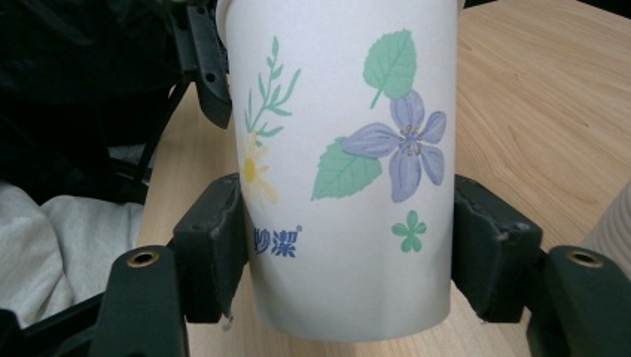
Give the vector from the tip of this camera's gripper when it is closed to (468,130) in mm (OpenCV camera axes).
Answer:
(137, -55, 194)

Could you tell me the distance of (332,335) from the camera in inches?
2.91

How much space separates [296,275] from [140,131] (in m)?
0.434

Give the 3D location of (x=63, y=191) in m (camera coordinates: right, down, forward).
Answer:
(-0.267, 0.013, 0.341)

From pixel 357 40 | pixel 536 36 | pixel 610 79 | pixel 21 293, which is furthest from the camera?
pixel 536 36

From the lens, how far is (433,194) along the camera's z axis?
2.93 inches

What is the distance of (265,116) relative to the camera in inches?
2.84

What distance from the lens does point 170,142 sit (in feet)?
1.229

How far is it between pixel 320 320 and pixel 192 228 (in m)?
0.036

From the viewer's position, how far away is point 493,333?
183 mm

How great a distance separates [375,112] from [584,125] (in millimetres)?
318

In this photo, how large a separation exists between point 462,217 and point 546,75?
364 millimetres

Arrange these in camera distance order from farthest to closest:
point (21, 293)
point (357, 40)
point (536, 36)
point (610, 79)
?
point (536, 36), point (610, 79), point (21, 293), point (357, 40)

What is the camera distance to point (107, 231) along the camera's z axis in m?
0.311

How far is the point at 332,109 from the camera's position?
0.068m

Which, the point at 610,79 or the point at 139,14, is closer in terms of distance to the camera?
the point at 139,14

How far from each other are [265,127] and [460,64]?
15.38 inches

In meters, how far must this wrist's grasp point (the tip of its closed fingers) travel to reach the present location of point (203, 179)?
0.239

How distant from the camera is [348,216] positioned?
0.231 feet

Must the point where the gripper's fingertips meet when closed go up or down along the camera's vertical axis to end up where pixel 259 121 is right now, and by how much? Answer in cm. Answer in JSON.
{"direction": "up", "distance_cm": 2.1}

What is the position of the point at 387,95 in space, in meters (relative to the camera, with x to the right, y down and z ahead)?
(0.015, -0.018, 0.068)

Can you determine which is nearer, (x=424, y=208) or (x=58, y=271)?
(x=424, y=208)

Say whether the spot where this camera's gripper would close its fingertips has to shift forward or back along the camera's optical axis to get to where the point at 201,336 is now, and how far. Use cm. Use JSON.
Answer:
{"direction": "forward", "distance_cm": 9.8}

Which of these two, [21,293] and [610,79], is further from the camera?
[610,79]

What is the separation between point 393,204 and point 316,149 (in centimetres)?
2.1

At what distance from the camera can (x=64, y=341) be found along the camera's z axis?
0.206ft

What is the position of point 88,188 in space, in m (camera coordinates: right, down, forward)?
(-0.253, 0.010, 0.360)
